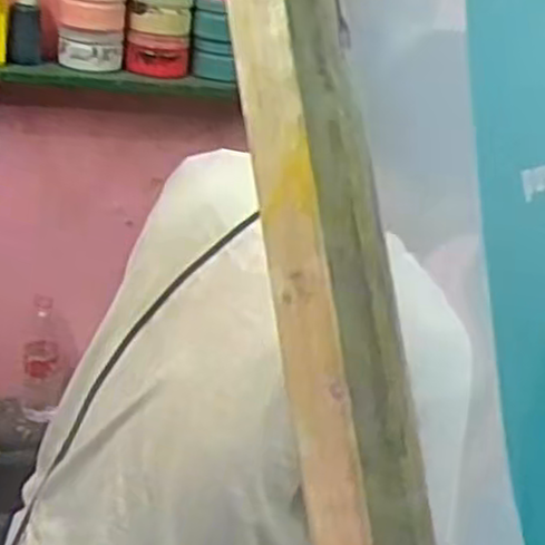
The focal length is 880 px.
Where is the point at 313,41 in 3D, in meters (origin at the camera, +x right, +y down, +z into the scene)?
(0.015, -0.084, 0.318)

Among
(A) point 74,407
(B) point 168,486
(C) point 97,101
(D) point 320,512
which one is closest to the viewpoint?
(D) point 320,512

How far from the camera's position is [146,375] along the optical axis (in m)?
0.809

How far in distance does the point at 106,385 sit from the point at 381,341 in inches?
22.17

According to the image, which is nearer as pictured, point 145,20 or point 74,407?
point 74,407

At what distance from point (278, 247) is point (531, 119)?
98 mm

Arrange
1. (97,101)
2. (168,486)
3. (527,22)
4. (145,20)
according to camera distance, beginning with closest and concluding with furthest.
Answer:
(527,22) → (168,486) → (145,20) → (97,101)

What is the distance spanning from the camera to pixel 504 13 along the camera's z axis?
0.949ft

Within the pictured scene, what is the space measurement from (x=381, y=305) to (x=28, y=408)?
1343mm

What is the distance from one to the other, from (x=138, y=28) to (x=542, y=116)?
1040 mm

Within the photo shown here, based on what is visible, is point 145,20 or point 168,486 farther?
point 145,20

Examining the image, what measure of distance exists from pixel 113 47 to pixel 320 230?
1005mm

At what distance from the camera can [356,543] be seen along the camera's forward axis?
30.7 cm

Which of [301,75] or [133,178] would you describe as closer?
[301,75]

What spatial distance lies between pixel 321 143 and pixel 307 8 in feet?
0.166

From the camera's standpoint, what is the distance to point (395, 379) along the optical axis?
0.322m

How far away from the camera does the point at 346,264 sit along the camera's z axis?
0.313 m

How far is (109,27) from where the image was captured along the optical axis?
120.6 cm

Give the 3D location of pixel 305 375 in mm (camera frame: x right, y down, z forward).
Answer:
(12, 37, 316)

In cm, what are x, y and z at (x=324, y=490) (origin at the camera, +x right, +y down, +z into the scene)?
(1.9, 7.8, 31.6)

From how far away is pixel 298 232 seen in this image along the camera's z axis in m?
0.312

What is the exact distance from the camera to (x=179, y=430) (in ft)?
2.542

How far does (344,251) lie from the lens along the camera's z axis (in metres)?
0.314
